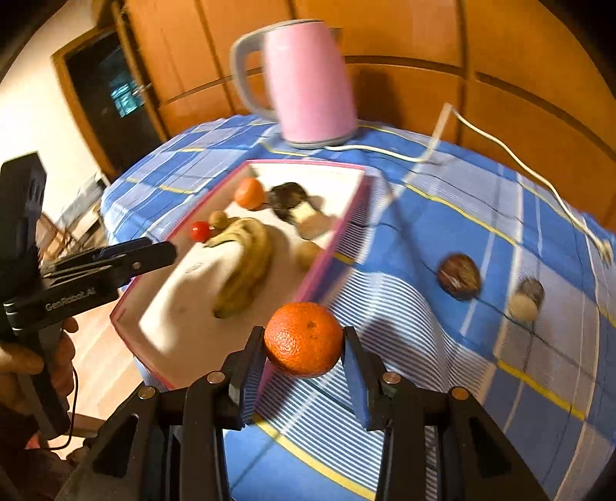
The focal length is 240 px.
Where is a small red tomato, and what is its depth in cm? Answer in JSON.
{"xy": [200, 232], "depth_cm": 25.8}
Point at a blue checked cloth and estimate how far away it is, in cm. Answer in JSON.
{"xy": [308, 456], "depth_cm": 12.5}
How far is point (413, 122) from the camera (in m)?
0.386
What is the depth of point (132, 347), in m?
0.170
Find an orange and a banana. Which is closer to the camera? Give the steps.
Orange: at (302, 333), depth ≈ 10.1 cm
Banana: at (249, 232), depth ≈ 22.7 cm
Compare the depths: 10.1 < 22.7
Closer: orange
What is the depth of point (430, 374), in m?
0.124
